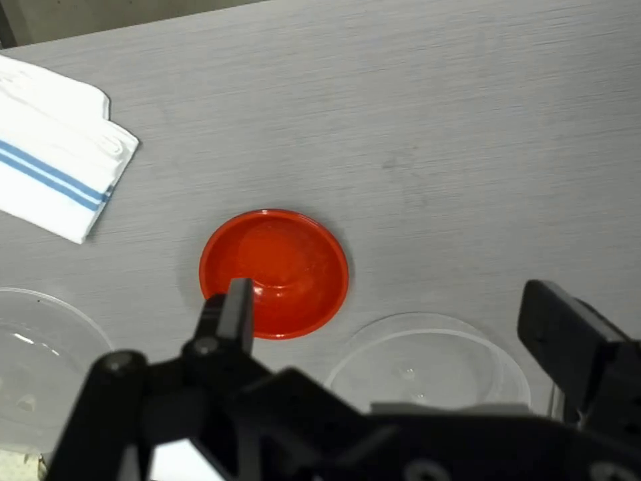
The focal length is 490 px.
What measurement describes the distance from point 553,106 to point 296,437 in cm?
51.3

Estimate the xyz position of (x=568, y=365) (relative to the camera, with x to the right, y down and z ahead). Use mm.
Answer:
(68, 34, 138)

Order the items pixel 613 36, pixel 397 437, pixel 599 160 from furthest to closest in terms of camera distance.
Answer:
pixel 599 160, pixel 613 36, pixel 397 437

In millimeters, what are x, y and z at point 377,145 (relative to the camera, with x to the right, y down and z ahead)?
(60, -100, 523)

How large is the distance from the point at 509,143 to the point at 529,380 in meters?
0.34

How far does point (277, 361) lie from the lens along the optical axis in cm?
65.9

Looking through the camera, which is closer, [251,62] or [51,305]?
[251,62]

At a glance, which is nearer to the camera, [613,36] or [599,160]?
[613,36]

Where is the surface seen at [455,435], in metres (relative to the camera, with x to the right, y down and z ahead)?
(0.025, 0.036, 0.092)

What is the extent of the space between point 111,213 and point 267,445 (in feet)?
1.73

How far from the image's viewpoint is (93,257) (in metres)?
0.59

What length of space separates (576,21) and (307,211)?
0.32 m

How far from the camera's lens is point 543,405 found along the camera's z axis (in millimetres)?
700

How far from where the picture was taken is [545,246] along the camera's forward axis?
580 millimetres

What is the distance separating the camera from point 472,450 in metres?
0.09

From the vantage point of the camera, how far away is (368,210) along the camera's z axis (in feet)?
1.82

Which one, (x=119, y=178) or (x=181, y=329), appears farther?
(x=181, y=329)

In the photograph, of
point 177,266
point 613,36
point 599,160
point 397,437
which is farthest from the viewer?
point 177,266

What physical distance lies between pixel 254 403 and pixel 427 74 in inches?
18.09

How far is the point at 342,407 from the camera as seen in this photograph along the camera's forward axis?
0.09m

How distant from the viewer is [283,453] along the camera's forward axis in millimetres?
94

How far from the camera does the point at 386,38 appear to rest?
0.47 m

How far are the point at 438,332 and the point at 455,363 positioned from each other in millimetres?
73
